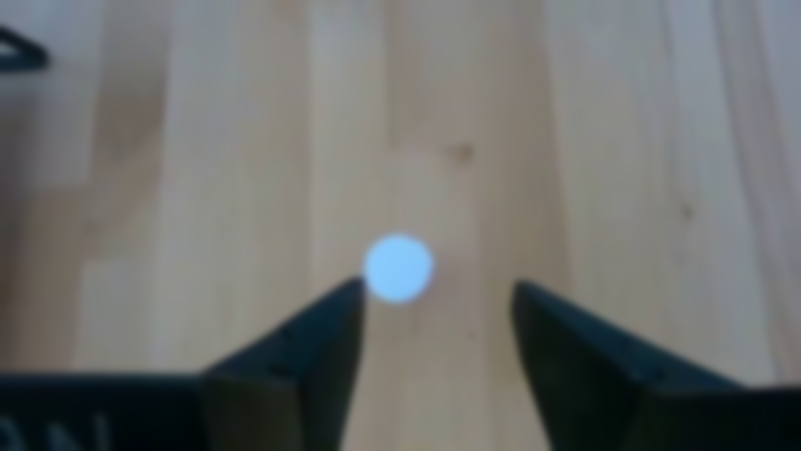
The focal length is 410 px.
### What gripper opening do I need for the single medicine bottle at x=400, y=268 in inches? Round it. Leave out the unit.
1

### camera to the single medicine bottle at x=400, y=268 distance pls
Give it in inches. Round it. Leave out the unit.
6

